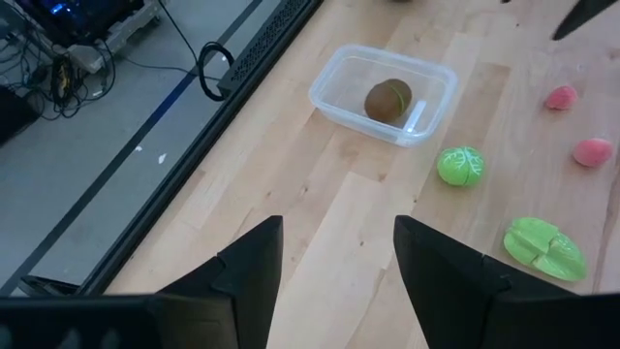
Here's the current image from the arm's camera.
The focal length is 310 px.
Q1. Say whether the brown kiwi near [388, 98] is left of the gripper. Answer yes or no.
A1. No

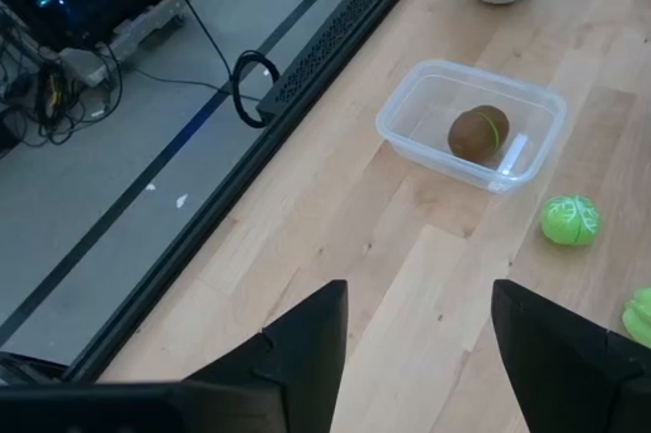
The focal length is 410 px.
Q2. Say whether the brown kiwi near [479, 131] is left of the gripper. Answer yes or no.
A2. No

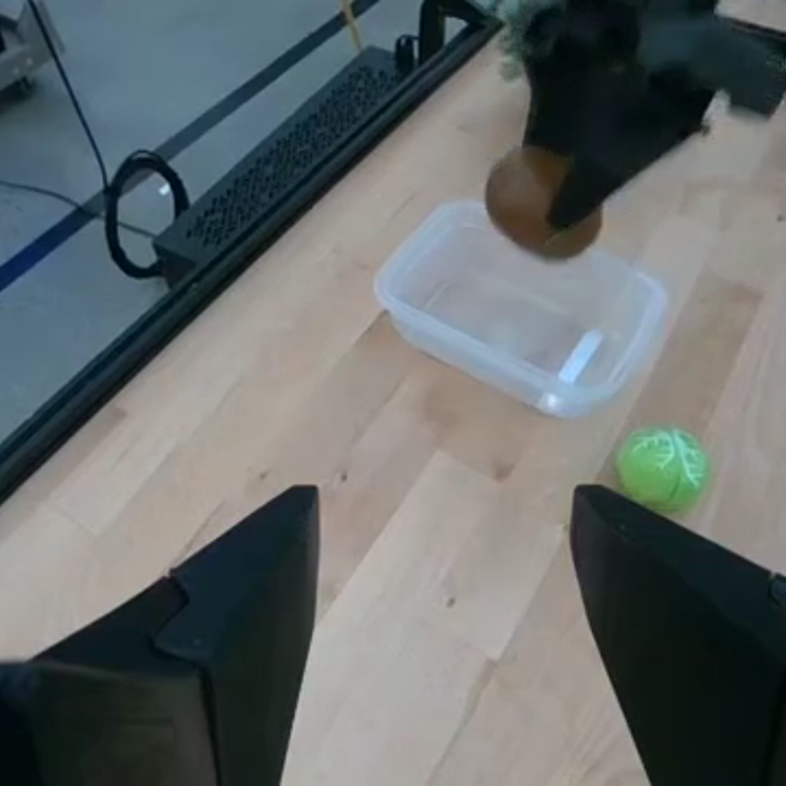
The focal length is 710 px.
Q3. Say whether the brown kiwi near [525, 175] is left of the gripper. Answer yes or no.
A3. No

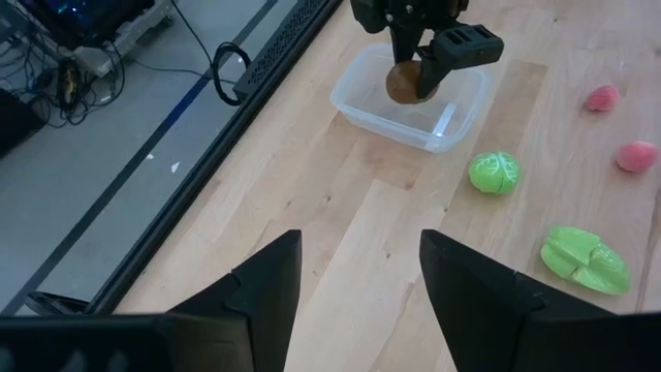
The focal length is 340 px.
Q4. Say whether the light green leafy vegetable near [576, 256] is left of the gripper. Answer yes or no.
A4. No

